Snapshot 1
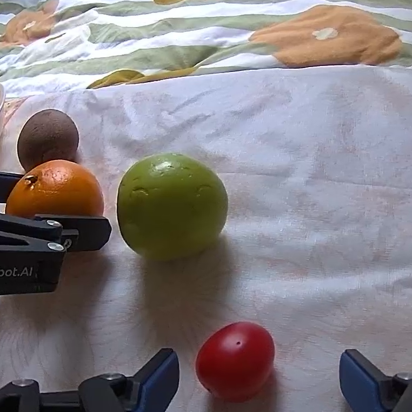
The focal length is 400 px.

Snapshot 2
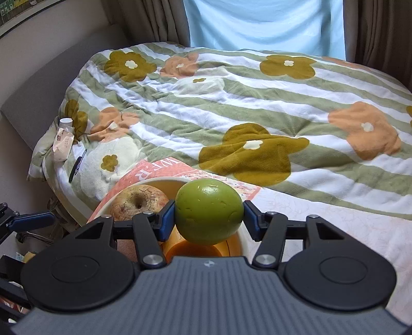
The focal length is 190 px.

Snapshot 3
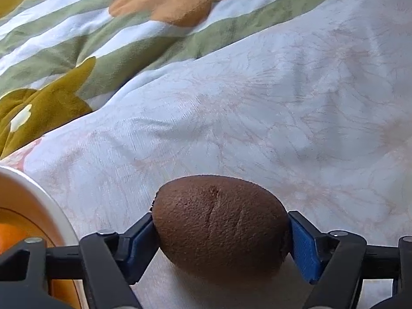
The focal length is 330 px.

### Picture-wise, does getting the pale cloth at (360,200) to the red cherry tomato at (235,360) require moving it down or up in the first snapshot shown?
down

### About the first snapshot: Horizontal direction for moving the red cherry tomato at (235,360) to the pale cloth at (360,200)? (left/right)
right

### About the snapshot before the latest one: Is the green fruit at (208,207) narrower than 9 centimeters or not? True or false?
true

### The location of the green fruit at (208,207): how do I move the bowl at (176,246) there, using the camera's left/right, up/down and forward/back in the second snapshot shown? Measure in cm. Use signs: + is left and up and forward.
[-2.9, 4.9, -4.4]

